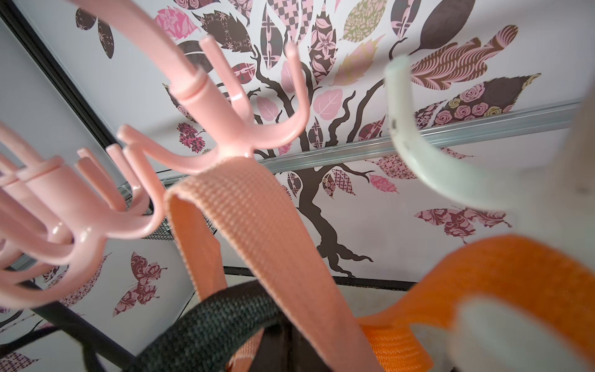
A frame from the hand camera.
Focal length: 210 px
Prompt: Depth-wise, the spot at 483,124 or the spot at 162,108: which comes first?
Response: spot at 483,124

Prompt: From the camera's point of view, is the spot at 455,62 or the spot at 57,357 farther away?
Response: spot at 57,357

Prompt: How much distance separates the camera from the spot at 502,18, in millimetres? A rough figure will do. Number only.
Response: 304

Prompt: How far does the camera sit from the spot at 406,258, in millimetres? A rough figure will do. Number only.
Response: 596

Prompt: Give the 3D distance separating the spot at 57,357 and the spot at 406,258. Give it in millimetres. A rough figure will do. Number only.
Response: 948

